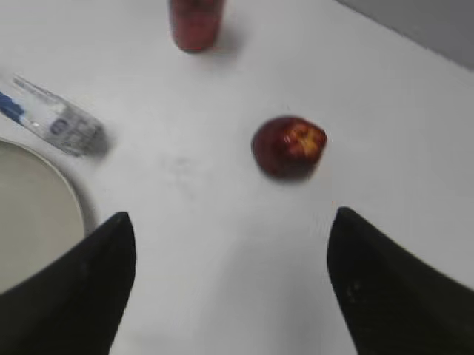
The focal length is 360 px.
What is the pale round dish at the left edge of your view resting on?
The white tabletop.

How far is the spot at column 55, row 122 beyond where the jaws currently end, along the gripper axis? Tell me briefly.
Approx. 19.6 cm.

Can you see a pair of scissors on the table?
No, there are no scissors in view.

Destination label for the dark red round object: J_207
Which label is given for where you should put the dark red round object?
The dark red round object should go to J_207.

Robot, how far are your fingertips from the plate at column 22, row 214? Tell me briefly.
Close to 33.8 cm.

State whether the spot at column 55, row 122 appears left or right of the gripper. Tell me briefly.
Left, judging by the image.

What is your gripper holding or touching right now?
My gripper is open and isn't holding anything.

